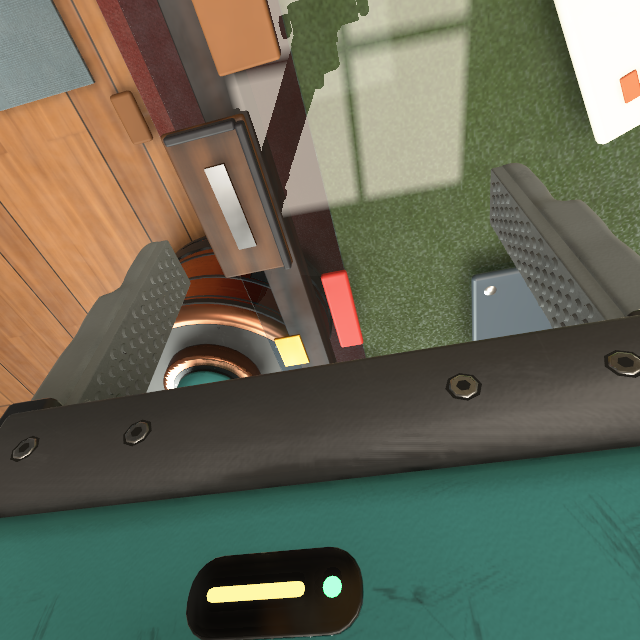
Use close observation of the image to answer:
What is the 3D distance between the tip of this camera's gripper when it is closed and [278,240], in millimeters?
347

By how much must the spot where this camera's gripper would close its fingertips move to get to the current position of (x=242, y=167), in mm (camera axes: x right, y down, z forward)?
(-83, -129, 297)

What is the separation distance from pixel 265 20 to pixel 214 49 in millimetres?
52

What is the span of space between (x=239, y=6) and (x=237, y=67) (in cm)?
4.5

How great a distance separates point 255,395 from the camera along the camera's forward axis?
0.221 ft

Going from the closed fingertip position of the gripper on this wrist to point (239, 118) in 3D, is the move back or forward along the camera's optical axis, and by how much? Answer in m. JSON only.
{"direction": "forward", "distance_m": 0.266}

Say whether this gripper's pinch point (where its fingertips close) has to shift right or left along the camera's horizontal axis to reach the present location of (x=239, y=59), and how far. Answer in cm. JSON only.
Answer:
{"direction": "left", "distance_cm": 7.4}

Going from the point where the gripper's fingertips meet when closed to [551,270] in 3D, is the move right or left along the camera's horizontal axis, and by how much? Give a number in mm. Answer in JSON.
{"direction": "right", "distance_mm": 53}

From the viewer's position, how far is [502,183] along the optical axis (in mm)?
125

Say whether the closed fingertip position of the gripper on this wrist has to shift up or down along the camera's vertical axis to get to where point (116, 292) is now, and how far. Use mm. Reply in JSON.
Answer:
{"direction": "down", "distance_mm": 23}

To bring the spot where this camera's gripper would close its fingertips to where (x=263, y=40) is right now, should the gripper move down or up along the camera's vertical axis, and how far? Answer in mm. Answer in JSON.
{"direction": "up", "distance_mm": 214}

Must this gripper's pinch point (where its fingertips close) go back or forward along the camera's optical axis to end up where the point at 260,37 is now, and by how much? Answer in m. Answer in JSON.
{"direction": "forward", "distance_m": 0.222}

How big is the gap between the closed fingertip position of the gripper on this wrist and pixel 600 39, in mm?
387

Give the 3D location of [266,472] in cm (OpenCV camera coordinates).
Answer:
(-0.7, 2.0, 5.7)

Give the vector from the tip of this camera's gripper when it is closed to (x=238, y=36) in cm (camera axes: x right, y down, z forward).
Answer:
(-7.3, -21.7, 22.2)

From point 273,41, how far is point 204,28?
60 mm

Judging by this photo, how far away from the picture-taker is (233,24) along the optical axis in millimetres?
366

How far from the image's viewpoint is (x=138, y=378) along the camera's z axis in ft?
0.397

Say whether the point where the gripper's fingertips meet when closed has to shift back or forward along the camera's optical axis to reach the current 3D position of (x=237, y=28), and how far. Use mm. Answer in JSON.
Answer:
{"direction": "forward", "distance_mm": 218}

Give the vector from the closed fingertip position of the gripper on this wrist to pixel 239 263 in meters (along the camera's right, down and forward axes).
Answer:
(-0.101, -0.039, 0.376)
